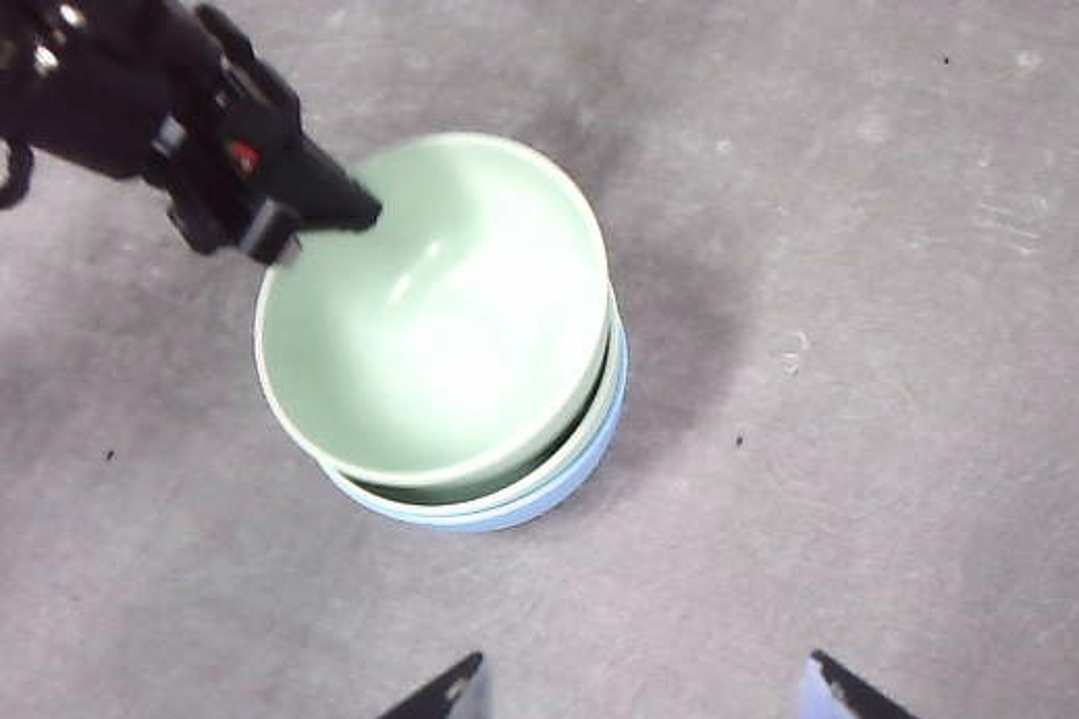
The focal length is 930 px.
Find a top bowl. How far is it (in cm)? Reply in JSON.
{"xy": [431, 343], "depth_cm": 38.9}
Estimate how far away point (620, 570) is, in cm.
39.9
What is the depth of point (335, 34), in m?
0.547
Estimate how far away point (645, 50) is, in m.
0.514
